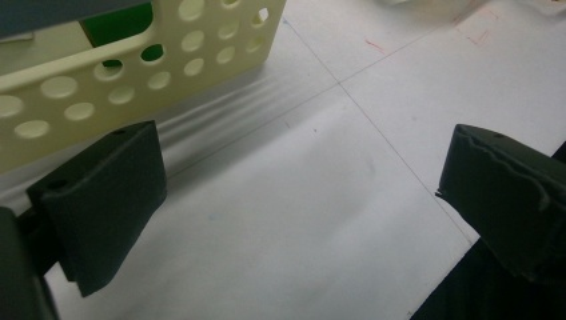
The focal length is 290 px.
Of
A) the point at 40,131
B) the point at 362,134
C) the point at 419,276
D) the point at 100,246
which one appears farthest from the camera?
the point at 362,134

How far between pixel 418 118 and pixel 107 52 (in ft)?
0.503

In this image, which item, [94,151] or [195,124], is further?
[195,124]

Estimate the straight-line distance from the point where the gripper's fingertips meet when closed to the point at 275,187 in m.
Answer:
0.030

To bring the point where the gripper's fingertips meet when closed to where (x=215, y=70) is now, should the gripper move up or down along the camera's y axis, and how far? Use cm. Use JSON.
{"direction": "up", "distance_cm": 3.7}

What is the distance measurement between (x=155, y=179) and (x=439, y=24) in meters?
0.217

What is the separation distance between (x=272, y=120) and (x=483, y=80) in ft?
0.492

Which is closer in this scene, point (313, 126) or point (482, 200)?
point (482, 200)

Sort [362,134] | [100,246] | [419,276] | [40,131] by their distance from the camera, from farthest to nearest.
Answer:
[362,134]
[419,276]
[40,131]
[100,246]

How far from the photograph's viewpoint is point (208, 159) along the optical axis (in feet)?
0.425

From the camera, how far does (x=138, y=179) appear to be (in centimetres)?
7.2

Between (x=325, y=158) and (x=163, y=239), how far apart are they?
0.080m

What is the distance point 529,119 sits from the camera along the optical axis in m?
0.186

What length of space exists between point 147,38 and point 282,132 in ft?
0.235

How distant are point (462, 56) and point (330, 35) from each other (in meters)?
0.096

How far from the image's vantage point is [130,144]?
0.227ft

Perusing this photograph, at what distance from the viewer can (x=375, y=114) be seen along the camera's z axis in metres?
0.160

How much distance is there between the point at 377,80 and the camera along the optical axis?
17.0 centimetres

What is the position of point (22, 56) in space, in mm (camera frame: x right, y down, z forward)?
(-116, -46, 128)

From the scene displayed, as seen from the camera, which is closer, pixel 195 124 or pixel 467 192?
pixel 467 192

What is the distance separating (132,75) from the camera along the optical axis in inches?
4.08

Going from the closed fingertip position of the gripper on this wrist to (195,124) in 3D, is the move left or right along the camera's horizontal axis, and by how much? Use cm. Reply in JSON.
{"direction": "left", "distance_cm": 4.5}

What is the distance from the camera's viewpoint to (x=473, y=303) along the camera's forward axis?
13.0cm

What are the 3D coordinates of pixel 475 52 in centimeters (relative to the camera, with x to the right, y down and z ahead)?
(13.5, -7.5, 20.1)

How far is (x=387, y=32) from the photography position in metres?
0.188

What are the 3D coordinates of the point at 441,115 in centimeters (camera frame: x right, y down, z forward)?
(9.4, -2.7, 17.1)

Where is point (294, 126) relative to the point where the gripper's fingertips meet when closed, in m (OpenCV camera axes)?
(0.001, -0.013, 0.038)
